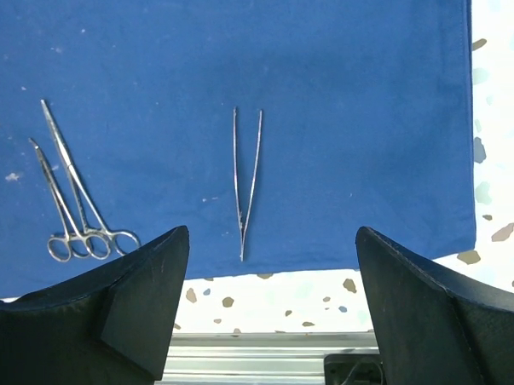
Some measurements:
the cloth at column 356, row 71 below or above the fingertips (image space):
above
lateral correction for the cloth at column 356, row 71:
right
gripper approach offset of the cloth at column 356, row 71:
13.6 centimetres
